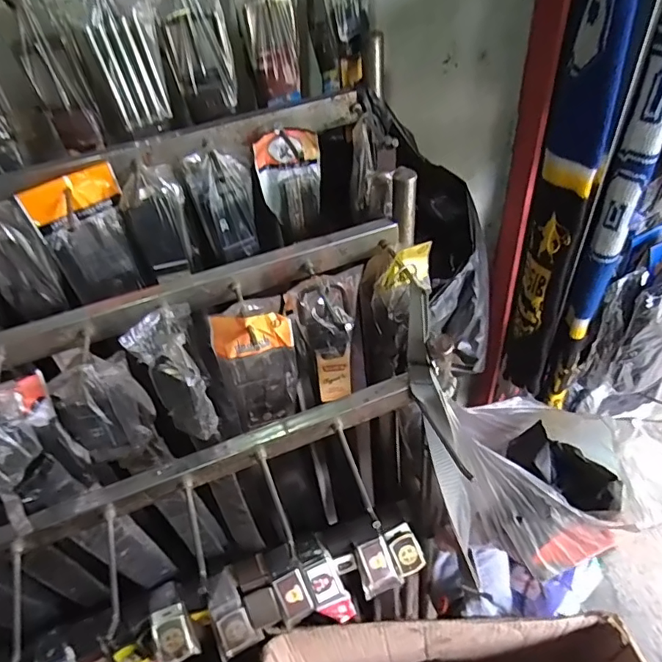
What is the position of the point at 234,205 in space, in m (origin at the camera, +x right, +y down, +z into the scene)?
(-0.096, -0.126, 0.505)

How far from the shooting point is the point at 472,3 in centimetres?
59.6

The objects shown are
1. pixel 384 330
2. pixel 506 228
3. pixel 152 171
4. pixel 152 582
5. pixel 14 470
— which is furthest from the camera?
pixel 506 228

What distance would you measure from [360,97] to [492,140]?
12.35 inches

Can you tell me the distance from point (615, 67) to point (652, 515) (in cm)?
39.6

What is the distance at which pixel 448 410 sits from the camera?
46.5cm

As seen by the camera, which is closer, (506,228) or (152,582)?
(152,582)

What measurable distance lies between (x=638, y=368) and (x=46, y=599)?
2.585 ft

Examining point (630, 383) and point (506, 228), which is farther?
point (506, 228)

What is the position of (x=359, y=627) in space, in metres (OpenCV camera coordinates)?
(0.043, 0.441, 0.751)

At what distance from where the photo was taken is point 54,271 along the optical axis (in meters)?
0.494

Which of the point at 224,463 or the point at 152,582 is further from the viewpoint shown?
the point at 152,582

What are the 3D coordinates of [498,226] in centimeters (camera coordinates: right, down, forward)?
(27.9, -17.4, 84.3)

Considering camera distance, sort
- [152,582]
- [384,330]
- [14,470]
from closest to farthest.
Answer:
[14,470]
[384,330]
[152,582]

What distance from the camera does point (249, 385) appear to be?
1.556 ft

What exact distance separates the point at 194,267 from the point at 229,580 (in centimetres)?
39.5

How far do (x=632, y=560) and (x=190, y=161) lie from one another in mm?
1614

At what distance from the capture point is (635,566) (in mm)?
1436

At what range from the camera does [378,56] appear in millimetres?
488

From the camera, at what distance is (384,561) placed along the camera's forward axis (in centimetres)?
65.1

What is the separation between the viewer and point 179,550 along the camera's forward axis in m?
0.654

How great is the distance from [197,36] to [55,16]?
11.8 centimetres

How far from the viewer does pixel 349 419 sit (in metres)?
0.458
